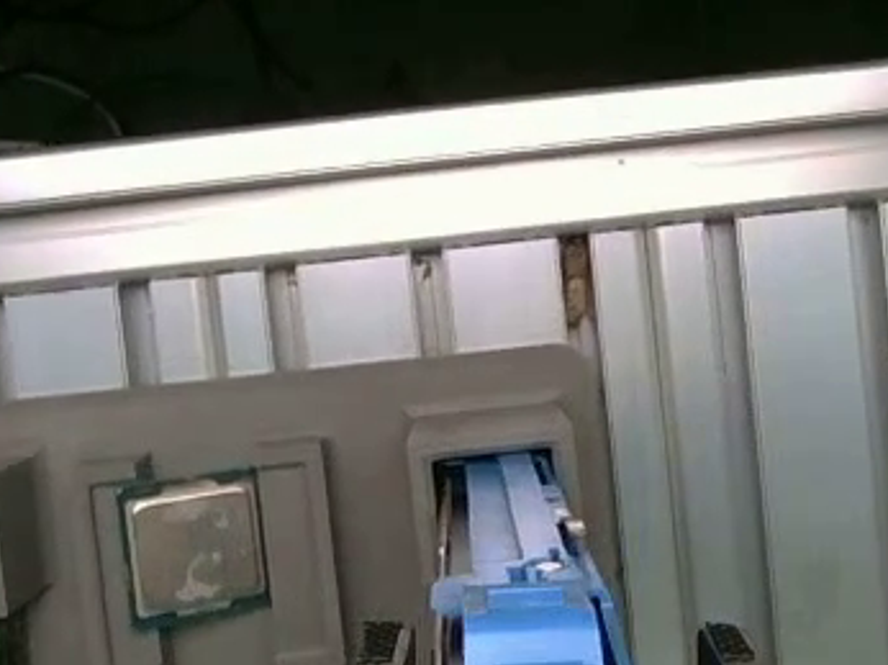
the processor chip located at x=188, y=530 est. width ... 1.3 inches
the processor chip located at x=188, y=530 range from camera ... 10.1 inches
